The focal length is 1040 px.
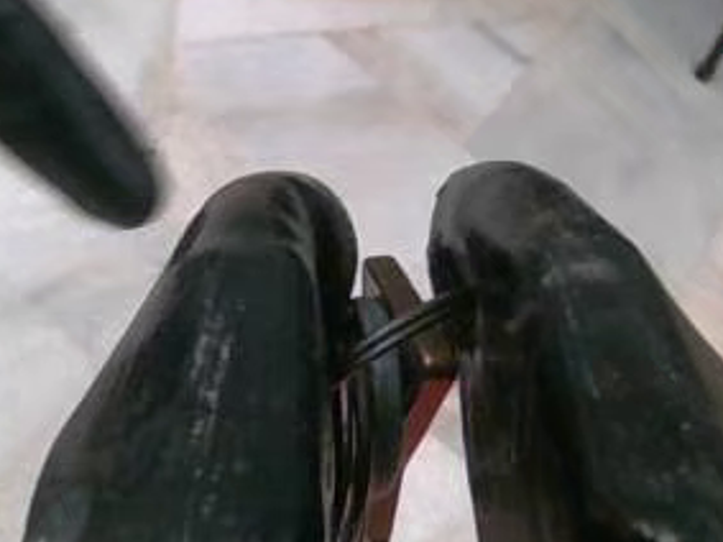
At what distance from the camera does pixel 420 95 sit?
3.944ft

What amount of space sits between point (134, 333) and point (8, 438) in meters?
0.87

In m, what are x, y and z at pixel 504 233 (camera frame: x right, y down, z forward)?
(0.011, -0.003, 0.081)

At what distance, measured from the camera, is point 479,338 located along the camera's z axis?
0.08m

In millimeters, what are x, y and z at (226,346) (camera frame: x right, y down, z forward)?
(-9, 5, 65)

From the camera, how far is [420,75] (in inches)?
47.90

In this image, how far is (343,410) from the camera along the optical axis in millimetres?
82

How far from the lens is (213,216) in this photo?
0.282 ft

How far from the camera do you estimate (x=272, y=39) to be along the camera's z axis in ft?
3.80

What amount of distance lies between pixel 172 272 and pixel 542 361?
0.03 m

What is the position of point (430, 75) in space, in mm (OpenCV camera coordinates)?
(83, -235, 1224)

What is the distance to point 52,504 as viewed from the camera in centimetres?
6.5

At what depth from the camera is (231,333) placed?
0.217ft

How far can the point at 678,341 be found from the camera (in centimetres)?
6.8
